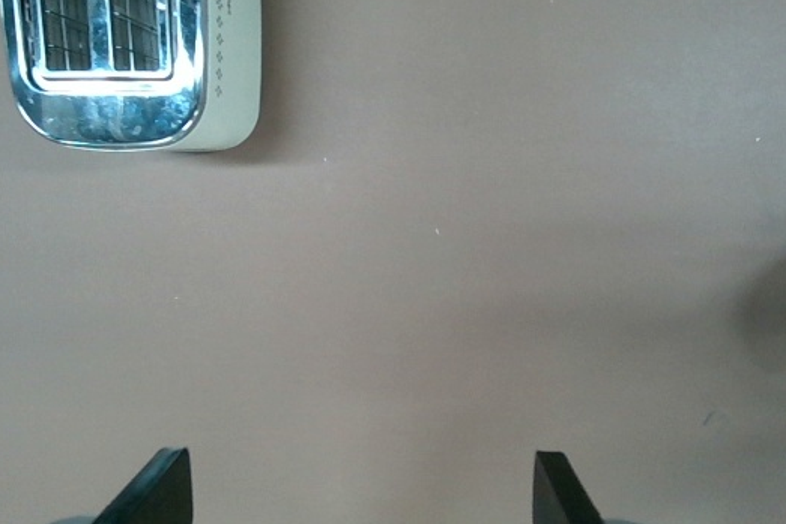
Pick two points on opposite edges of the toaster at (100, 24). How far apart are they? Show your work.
Physical size ≈ 20.8 cm
Edge pixels: (3, 24), (260, 24)
Size in pixels = 260 − 3 = 257 px
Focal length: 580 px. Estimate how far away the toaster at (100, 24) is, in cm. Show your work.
Depth = focal length × physical size / size in pixels = 580 × 20.8 / 257 = 46.9 cm
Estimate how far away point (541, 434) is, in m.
0.657
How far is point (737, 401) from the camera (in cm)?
64.0
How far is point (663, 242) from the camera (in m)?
0.611
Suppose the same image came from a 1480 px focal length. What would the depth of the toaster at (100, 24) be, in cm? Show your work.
Depth = focal length × physical size / size in pixels = 1480 × 20.8 / 257 = 119.8 cm
